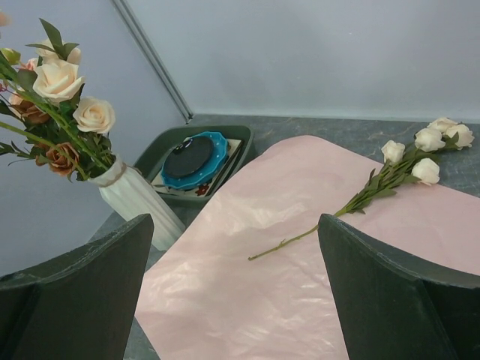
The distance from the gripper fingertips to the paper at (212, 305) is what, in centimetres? 42.9
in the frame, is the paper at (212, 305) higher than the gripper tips no
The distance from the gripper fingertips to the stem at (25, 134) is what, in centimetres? 43.9
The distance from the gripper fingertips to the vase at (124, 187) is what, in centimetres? 43.5
